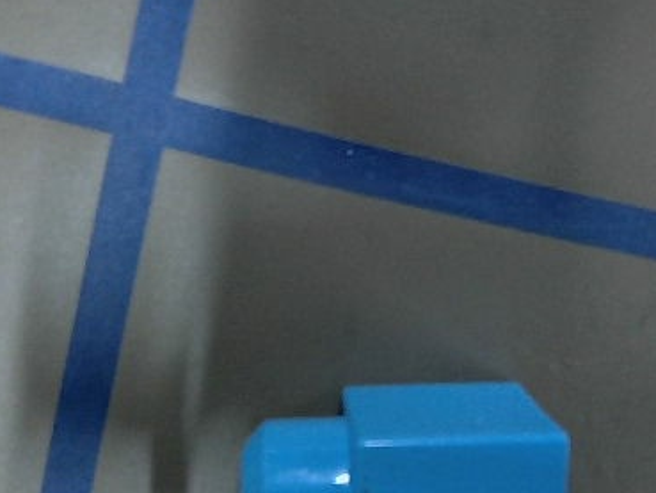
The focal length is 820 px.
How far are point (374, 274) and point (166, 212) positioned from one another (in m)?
0.043

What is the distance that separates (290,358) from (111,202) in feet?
0.155

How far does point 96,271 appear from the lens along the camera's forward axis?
0.532 feet

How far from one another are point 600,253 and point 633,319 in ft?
0.053

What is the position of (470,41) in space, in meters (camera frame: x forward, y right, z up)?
(0.162, 0.028, 0.040)

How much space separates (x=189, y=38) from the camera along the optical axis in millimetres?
157

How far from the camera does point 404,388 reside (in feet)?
0.539

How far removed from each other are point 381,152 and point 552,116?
35 millimetres

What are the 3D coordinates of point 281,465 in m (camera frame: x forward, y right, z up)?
(0.146, -0.008, -0.039)

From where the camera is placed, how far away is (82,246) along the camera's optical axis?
0.162 metres

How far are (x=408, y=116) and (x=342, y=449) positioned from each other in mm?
65

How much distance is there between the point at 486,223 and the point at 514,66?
32 millimetres

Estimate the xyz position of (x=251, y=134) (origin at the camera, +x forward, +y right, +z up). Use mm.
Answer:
(160, -15, 22)

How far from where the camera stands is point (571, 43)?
0.163m

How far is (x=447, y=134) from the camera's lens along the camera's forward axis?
164 millimetres

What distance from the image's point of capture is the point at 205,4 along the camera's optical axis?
15.7cm

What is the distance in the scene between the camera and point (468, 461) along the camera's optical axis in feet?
0.458

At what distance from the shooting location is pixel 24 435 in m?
0.166
